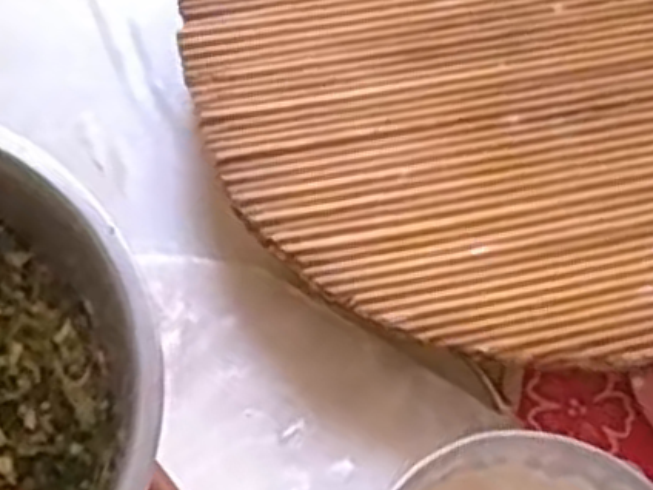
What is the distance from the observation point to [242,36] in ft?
1.964

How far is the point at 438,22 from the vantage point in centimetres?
61.8

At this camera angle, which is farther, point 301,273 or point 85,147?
point 85,147

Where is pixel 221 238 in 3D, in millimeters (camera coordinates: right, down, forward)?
(-55, -4, 585)

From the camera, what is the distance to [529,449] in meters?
0.457

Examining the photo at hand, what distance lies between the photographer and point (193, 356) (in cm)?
53.9

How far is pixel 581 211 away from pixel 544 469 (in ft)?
0.501

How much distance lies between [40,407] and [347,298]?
0.478ft

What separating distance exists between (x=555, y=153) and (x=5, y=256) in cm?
28.0

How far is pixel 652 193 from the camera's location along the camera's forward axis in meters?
0.570

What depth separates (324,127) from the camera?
1.883 feet

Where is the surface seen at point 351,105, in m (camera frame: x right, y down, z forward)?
(0.013, -0.073, 0.584)

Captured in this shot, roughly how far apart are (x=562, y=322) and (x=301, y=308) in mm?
131

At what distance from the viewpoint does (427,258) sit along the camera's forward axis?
0.534 m

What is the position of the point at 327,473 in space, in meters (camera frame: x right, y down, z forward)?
(0.000, 0.105, 0.513)

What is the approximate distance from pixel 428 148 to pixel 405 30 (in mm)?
82

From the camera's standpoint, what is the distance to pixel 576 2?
633 millimetres

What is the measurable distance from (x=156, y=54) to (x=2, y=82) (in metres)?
0.089

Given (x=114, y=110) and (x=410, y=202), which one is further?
(x=114, y=110)

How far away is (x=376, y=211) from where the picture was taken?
1.795 ft

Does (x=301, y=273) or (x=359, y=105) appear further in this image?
(x=359, y=105)
